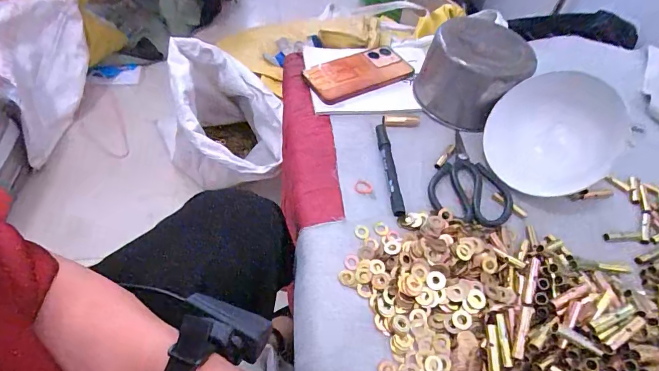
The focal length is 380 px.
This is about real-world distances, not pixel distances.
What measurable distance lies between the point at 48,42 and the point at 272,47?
20.27 inches

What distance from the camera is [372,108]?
52.0 centimetres

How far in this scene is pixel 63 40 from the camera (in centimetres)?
88.1

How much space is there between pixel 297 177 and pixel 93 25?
1.001 metres

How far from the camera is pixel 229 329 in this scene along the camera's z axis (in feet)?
0.955

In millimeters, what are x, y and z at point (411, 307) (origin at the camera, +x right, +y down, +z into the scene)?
(76, 113, 353)

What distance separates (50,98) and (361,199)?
0.910 metres

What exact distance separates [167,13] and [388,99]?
881 millimetres

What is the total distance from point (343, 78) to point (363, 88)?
0.105 ft

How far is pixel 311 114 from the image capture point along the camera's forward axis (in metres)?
0.496

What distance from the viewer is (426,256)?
14.70 inches

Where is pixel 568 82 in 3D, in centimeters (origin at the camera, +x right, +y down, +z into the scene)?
(27.8, -12.0, 44.3)

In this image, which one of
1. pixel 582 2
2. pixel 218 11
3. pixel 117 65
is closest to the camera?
pixel 582 2

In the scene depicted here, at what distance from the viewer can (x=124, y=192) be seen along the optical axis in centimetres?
100.6

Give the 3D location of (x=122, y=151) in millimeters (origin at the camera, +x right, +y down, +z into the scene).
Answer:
(-532, -88, 980)

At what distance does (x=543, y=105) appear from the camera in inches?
18.17

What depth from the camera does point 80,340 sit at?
26.1cm

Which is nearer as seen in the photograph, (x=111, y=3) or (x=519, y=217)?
(x=519, y=217)

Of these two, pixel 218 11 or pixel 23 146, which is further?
pixel 218 11

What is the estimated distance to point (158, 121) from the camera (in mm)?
995

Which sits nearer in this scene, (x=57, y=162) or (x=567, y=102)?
(x=567, y=102)

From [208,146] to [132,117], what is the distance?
48.4 cm

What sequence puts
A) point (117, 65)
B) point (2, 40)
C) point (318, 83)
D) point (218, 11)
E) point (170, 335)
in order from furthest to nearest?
point (218, 11) → point (117, 65) → point (2, 40) → point (318, 83) → point (170, 335)
